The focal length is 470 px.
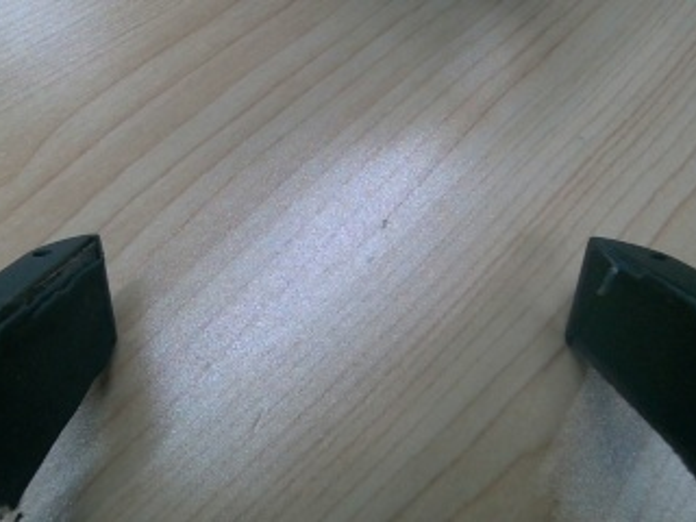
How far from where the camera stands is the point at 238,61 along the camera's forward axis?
123mm

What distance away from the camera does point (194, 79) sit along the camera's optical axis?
0.12 meters

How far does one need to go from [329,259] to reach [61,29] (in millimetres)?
99

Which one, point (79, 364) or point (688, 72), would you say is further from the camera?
point (688, 72)

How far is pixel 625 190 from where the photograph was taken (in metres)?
0.12

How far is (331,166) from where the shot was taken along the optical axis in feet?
0.37

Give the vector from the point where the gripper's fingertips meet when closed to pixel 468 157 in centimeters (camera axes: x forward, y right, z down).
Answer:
(0.5, 2.8, -2.7)

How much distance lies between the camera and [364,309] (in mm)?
100

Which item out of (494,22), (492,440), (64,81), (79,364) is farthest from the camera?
(494,22)

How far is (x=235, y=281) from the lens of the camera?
99 mm

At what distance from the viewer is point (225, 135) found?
0.372ft

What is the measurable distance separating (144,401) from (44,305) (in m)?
0.03

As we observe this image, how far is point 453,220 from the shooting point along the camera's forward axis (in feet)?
0.36

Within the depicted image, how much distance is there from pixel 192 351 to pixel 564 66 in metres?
0.12

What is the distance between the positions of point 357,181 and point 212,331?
48 mm

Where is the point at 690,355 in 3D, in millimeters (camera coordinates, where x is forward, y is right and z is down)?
(67, 46, 13)

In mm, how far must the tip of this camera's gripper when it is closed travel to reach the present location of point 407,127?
39

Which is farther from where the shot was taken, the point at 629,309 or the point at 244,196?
the point at 244,196

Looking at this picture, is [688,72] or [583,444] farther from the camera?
[688,72]

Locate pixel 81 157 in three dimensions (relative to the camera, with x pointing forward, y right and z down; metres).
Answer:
(0.108, -0.064, -0.025)

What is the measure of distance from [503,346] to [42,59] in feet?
0.44

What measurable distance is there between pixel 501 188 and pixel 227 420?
0.08m

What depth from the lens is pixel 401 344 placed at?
0.10 metres

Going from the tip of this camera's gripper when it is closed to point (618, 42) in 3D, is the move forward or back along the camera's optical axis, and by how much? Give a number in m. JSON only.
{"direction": "forward", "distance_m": 0.024}

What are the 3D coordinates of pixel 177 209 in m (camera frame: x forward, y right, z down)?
(0.105, -0.039, -0.012)

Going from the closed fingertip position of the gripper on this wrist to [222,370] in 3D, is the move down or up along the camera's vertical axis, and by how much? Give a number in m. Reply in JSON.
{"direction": "down", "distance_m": 0.020}

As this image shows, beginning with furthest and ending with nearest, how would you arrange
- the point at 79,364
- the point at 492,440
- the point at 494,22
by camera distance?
the point at 494,22 → the point at 492,440 → the point at 79,364
